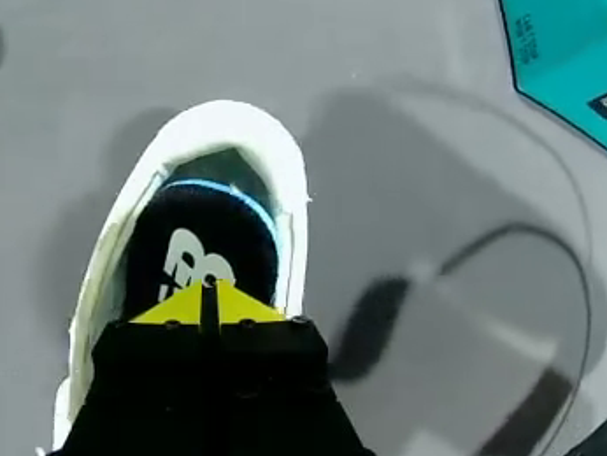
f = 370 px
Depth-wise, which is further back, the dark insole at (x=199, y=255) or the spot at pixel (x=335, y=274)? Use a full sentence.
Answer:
Comparing how far the dark insole at (x=199, y=255) and the spot at pixel (x=335, y=274) are from the camera, the farther is the spot at pixel (x=335, y=274).
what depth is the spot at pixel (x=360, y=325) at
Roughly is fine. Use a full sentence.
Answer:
In camera coordinates, the spot at pixel (x=360, y=325) has a depth of 24 cm.
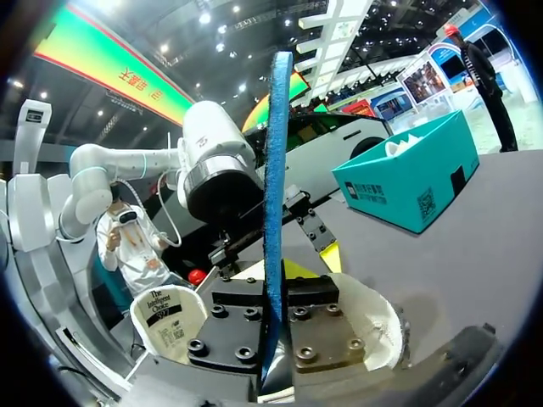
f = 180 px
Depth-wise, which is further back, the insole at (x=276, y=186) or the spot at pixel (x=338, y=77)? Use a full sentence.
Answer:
Comparing how far the insole at (x=276, y=186) and the spot at pixel (x=338, y=77) are from the camera, the farther is the spot at pixel (x=338, y=77).
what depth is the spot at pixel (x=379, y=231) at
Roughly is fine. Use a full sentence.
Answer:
In camera coordinates, the spot at pixel (x=379, y=231) has a depth of 33 cm.
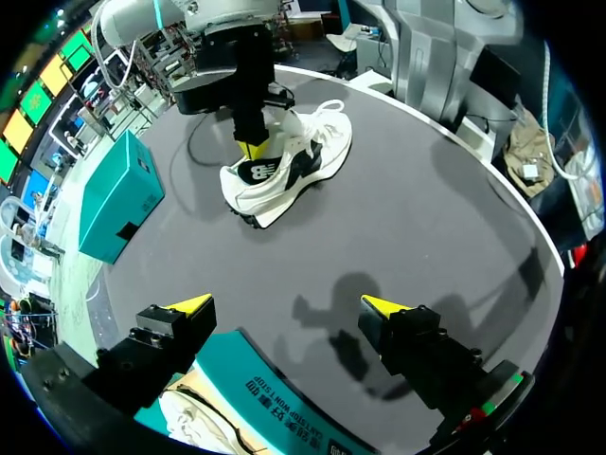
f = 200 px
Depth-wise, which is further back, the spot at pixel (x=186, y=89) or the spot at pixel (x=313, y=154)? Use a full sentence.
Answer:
Comparing how far the spot at pixel (x=186, y=89) and the spot at pixel (x=313, y=154) are from the camera, the farther is the spot at pixel (x=313, y=154).
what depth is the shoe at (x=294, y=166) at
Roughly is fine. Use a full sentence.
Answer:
In camera coordinates, the shoe at (x=294, y=166) has a depth of 30 cm.
